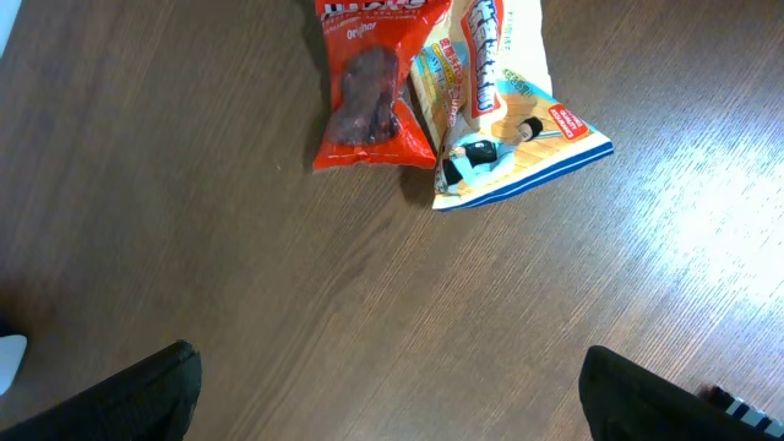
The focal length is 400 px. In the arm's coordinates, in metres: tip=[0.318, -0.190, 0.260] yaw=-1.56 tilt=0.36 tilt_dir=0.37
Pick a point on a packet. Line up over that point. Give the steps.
Packet: pixel (512, 141)
Where the gripper would land: (429, 231)
Offset right in the picture ≈ 0.062 m
Offset up in the picture ≈ 0.073 m
Picture right, in the arm's axes = (cos(yaw), sin(yaw)) = (cos(-1.56), sin(-1.56)) = (0.011, -1.000)
Picture up, in the arm's axes = (-sin(yaw), cos(yaw)) = (1.000, 0.011)
Move = offset right × picture right + offset up × picture up = 0.062 × (0.011, -1.000) + 0.073 × (1.000, 0.011) = (0.074, -0.061) m
Goal = tip + move = (0.318, -0.190) + (0.074, -0.061) = (0.392, -0.251) m
Length of the move = √(0.074² + (-0.061)²) = 0.096 m
Lined up before moving (within 0.02 m)? 0.096 ≥ 0.02, so no
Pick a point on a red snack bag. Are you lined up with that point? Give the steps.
Red snack bag: pixel (376, 31)
Where the gripper would land: (429, 231)
Offset right in the picture ≈ -0.037 m
Offset up in the picture ≈ 0.153 m
Picture right, in the arm's axes = (cos(yaw), sin(yaw)) = (cos(-1.56), sin(-1.56)) = (0.011, -1.000)
Picture up, in the arm's axes = (-sin(yaw), cos(yaw)) = (1.000, 0.011)
Move = offset right × picture right + offset up × picture up = -0.037 × (0.011, -1.000) + 0.153 × (1.000, 0.011) = (0.153, 0.039) m
Goal = tip + move = (0.318, -0.190) + (0.153, 0.039) = (0.471, -0.151) m
Length of the move = √(0.153² + 0.039²) = 0.158 m
Lined up (within 0.02 m)? 0.158 ≥ 0.02, so no
